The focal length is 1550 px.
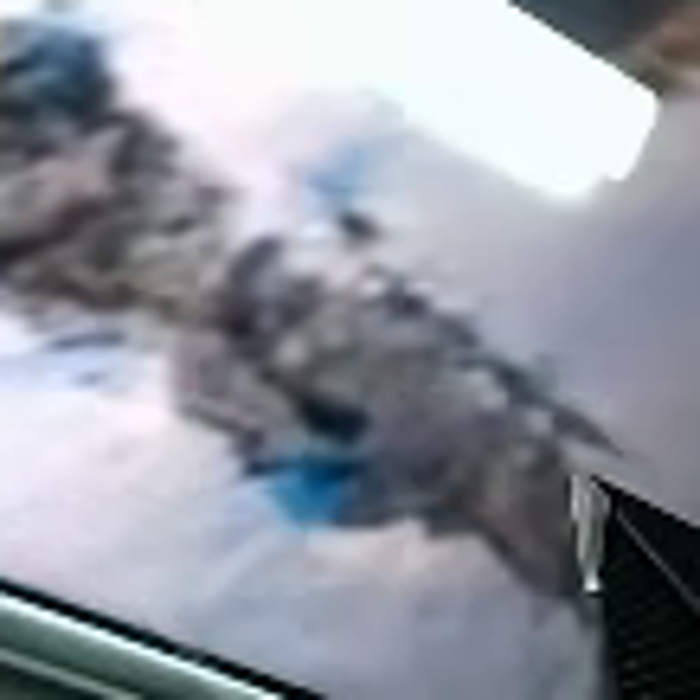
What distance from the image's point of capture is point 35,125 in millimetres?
369

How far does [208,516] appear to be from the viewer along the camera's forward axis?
41.1 cm

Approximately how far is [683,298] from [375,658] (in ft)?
0.450

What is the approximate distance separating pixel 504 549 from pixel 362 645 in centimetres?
5.0

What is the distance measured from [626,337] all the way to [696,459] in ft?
0.158

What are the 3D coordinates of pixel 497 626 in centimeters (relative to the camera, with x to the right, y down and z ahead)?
(4.3, 8.1, 45.7)

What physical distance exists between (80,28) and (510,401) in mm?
161

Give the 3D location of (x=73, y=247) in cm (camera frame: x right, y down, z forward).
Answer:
(-6.8, -2.6, 38.0)

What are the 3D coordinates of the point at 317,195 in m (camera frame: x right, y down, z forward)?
(-0.008, -0.040, 0.402)

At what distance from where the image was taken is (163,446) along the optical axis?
0.402m

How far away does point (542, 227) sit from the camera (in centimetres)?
43.1

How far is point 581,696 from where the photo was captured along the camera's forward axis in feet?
1.561

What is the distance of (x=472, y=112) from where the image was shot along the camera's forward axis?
41.5 cm

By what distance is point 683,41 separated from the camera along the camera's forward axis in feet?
1.430

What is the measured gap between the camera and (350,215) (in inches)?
16.03

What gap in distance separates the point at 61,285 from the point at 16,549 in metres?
0.070

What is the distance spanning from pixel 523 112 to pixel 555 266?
0.045 meters

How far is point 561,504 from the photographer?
455 mm
